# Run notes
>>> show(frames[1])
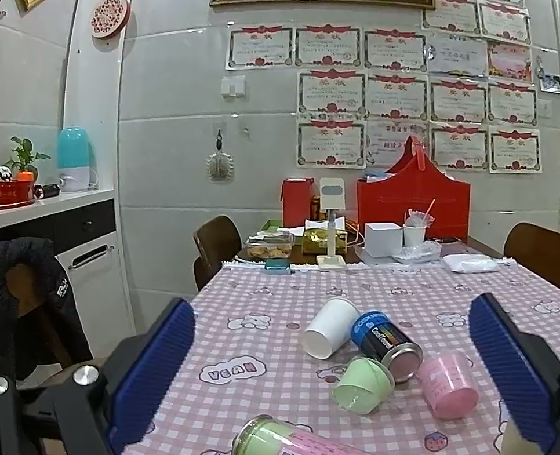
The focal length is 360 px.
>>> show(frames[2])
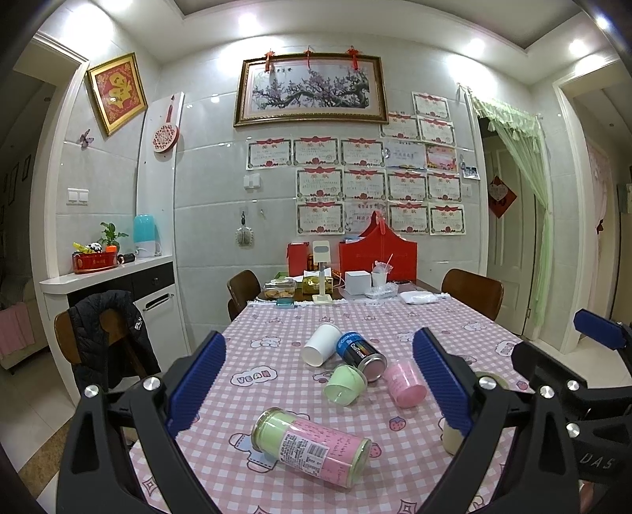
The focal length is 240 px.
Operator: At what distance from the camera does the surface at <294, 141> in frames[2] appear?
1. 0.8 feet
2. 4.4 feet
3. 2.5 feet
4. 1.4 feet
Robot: 2.
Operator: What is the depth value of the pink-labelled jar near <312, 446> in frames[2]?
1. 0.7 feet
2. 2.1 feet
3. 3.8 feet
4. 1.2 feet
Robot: 1.
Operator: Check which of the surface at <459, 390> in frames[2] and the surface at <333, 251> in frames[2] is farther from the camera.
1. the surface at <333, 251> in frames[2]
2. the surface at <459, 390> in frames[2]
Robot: 1.
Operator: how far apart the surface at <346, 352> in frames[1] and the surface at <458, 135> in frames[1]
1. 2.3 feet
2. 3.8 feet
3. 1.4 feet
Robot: 2.
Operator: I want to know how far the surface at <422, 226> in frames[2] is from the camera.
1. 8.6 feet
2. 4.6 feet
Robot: 2.
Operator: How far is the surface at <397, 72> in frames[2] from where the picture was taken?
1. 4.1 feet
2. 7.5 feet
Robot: 1.
